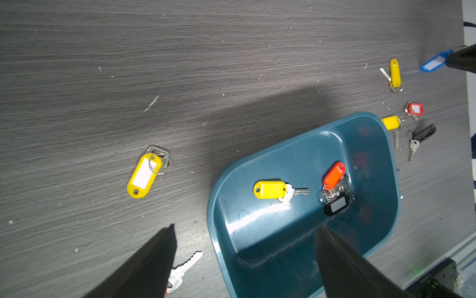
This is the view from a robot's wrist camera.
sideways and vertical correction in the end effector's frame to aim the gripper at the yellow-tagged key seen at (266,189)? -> Right: 3.4 cm; down: 6.4 cm
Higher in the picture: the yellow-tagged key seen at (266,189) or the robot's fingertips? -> The yellow-tagged key seen at (266,189)
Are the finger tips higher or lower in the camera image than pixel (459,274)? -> Higher
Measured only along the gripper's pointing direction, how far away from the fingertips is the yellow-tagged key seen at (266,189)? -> About 11.2 cm
